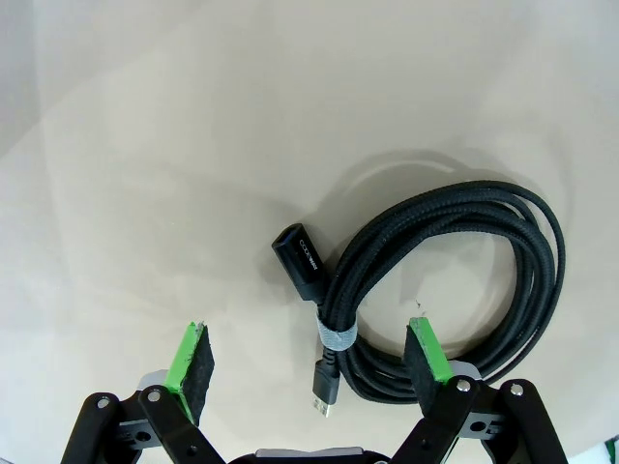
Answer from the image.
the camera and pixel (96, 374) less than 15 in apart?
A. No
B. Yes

B. Yes

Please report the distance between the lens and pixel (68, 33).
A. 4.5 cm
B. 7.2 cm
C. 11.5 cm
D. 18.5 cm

C. 11.5 cm

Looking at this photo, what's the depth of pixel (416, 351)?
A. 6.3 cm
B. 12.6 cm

B. 12.6 cm

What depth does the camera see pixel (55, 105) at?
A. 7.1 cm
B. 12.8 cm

B. 12.8 cm

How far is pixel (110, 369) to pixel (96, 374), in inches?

0.6 in

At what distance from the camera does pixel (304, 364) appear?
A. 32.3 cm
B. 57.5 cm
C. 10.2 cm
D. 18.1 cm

D. 18.1 cm

